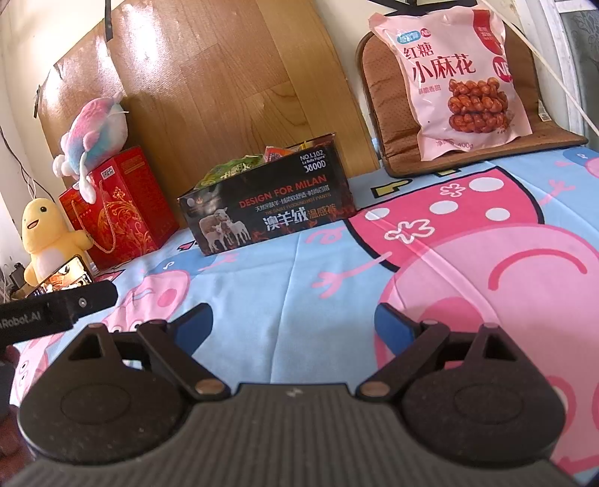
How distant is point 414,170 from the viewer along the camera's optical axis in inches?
12.90

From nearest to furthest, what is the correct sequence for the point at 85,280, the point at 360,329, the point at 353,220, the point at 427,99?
the point at 360,329, the point at 353,220, the point at 427,99, the point at 85,280

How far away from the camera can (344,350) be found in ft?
0.478

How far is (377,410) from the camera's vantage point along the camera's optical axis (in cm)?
4.8

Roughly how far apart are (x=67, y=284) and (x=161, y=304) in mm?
315

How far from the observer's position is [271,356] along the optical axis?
0.161 m

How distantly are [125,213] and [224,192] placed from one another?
272 millimetres

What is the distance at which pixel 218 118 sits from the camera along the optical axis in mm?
454

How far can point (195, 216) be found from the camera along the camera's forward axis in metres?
0.322

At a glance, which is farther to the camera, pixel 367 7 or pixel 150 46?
pixel 150 46

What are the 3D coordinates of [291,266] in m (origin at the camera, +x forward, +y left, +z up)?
(0.246, 0.000, -0.022)

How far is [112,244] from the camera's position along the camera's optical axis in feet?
1.571

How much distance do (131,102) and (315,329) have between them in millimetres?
558

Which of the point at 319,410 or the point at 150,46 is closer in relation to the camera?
the point at 319,410

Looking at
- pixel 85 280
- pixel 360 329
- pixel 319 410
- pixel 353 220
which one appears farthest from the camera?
pixel 85 280

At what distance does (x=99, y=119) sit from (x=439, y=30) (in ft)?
1.833

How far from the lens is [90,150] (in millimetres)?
376

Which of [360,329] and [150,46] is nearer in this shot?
[360,329]

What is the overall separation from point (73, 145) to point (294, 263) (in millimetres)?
444

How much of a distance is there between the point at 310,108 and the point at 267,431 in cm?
46.7

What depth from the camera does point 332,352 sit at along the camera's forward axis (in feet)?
0.483

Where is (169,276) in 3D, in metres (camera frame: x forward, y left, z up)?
(0.330, 0.155, -0.045)

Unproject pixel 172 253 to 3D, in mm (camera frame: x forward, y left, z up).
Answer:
(411, 186, -19)
